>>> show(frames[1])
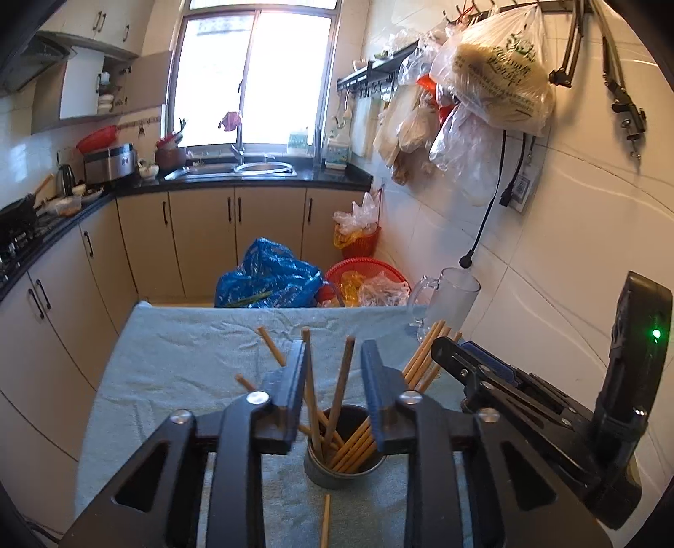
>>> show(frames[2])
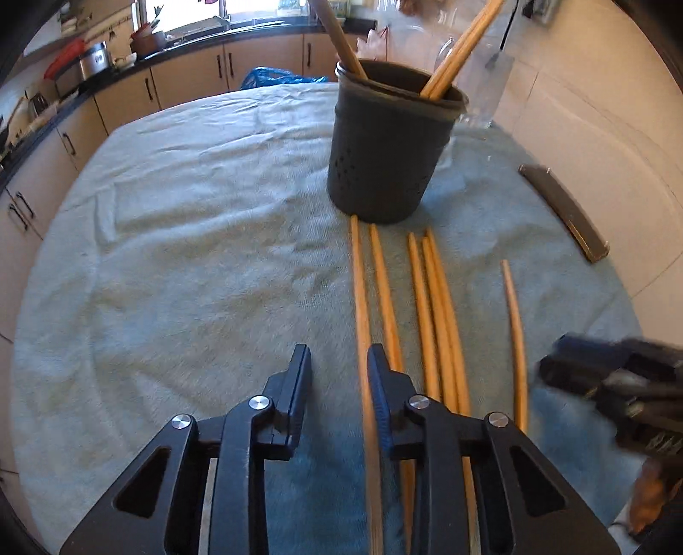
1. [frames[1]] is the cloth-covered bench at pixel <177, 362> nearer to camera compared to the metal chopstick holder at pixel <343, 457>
Nope.
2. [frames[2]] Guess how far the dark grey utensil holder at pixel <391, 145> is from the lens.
About 12.9 cm from the camera.
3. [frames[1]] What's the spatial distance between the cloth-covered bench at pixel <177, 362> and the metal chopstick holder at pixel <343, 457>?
31.1 cm
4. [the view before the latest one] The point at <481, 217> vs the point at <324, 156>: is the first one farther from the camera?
Nope.
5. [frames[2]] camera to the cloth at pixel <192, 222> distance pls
I'd estimate 17.3 cm.
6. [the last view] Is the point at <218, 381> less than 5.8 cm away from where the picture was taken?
Nope.
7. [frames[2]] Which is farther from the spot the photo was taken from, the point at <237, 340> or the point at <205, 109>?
The point at <205, 109>, it's more distant.
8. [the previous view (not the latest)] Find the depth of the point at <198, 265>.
It's about 135.0 cm away.
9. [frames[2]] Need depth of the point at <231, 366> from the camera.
Estimated at 12.6 cm.
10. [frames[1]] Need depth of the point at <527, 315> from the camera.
Depth: 46.3 cm.
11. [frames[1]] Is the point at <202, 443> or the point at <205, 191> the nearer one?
It's the point at <202, 443>.
